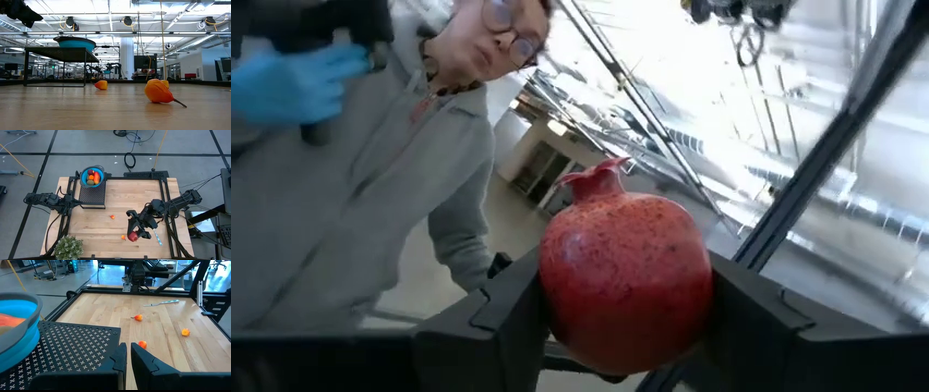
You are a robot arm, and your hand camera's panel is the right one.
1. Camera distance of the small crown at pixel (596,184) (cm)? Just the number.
9.1
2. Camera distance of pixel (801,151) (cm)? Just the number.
330.3
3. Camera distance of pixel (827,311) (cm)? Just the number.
6.3
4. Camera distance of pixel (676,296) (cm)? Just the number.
7.7
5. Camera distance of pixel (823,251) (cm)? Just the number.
362.8
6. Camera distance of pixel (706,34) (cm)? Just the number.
261.6
